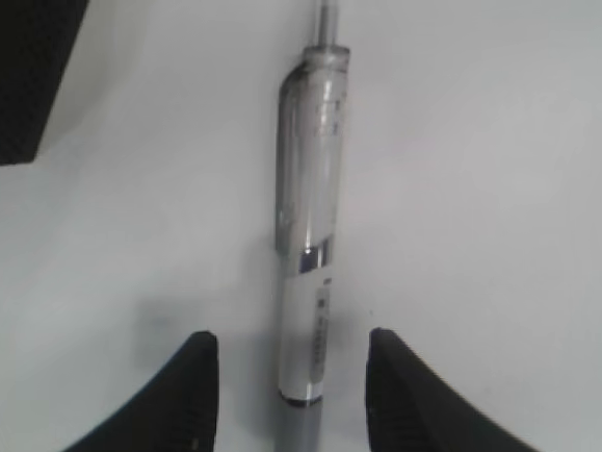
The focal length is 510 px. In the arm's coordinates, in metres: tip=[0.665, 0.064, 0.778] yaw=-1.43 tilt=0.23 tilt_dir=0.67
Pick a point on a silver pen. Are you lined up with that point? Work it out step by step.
Silver pen: pixel (313, 94)
Going straight down, the gripper lands at: (294, 357)
Error right in the picture ≈ 0.004 m
Error up in the picture ≈ 0.063 m
Picture right, in the arm's axes = (cos(yaw), sin(yaw)) = (cos(-1.43), sin(-1.43)) = (0.140, -0.990)
Picture up, in the arm's axes = (-sin(yaw), cos(yaw)) = (0.990, 0.140)
Move = error right · picture right + error up · picture up = 0.004 · (0.140, -0.990) + 0.063 · (0.990, 0.140) = (0.063, 0.005) m
Goal = tip + move = (0.665, 0.064) + (0.063, 0.005) = (0.728, 0.069) m
Distance to move = √(0.063² + 0.005²) = 0.063 m
Lined up (within 0.02 m)? 0.063 ≥ 0.02, so no
